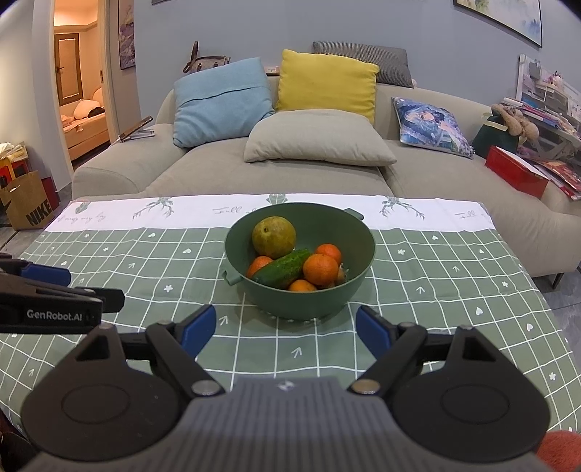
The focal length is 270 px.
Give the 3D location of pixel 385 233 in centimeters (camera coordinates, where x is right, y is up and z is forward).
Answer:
(19.0, 2.3, 50.2)

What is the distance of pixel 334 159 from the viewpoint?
29.60 inches

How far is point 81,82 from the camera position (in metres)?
3.219

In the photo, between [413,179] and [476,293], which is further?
[413,179]

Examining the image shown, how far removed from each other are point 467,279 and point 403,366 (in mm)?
426

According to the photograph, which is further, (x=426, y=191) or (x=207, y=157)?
(x=207, y=157)

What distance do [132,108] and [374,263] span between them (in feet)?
9.460

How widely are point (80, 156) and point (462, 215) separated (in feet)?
12.304

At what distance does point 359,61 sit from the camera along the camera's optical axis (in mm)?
1007

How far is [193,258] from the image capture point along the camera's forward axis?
0.444 meters

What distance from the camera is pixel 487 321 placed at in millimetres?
315

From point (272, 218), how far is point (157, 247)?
243 millimetres

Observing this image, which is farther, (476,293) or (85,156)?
(85,156)

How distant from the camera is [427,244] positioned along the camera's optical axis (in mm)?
471

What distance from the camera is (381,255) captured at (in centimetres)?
44.7

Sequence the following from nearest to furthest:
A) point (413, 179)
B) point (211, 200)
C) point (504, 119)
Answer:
point (211, 200)
point (413, 179)
point (504, 119)

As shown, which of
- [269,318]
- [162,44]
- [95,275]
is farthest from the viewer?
[162,44]

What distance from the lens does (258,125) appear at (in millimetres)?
874

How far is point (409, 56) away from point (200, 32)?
114.0 cm

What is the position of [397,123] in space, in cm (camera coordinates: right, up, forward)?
(51.7, 57.3, 111.7)

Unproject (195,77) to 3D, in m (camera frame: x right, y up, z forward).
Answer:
(-0.423, 0.778, 1.037)

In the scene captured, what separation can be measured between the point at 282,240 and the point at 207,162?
0.561 meters

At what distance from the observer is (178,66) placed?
47.32 inches
